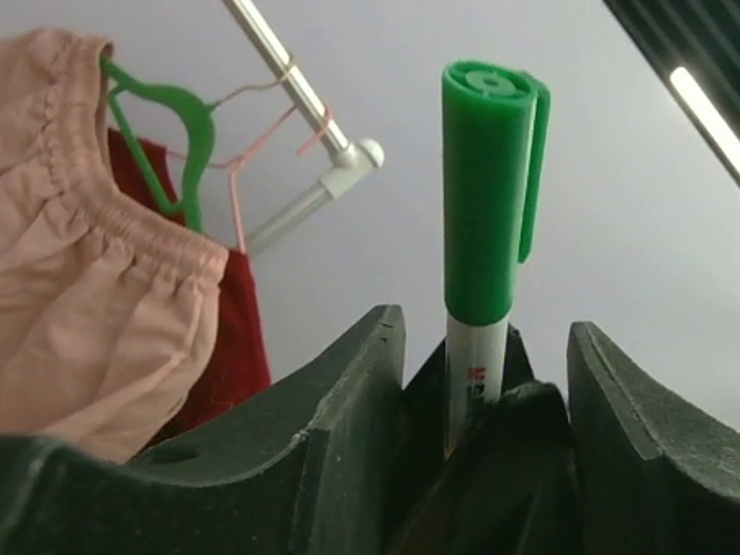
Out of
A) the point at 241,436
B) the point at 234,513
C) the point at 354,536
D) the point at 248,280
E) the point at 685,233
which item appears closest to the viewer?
the point at 234,513

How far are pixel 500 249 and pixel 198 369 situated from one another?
43.6 cm

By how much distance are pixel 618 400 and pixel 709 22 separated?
2.60 meters

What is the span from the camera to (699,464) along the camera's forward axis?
0.228ft

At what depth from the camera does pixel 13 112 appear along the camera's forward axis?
637 millimetres

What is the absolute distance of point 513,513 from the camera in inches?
5.22

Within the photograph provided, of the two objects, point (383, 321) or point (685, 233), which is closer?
point (383, 321)

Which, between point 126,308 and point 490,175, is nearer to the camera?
point 490,175

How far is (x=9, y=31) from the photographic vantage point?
0.81 m

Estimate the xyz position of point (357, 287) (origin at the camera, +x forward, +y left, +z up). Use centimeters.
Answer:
(77.8, 1.0, -1.0)

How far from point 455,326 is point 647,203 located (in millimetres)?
739

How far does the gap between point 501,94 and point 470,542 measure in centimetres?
8.6

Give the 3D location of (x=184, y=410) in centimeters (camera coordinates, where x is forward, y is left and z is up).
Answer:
(53.1, 12.8, -9.3)

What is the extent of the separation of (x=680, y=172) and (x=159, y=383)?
0.60 meters

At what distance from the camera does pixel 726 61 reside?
229.6cm

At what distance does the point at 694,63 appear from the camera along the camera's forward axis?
246.8cm

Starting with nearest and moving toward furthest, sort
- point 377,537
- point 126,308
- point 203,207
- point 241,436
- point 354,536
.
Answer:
point 241,436, point 354,536, point 377,537, point 126,308, point 203,207

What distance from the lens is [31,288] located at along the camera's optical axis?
1.805 ft

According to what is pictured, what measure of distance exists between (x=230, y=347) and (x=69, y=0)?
0.50m

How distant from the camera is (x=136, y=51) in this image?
81.1cm

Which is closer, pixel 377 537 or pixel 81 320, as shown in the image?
pixel 377 537

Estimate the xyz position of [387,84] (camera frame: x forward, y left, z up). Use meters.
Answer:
(0.797, -0.021, 0.218)

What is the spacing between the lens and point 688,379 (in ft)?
2.50
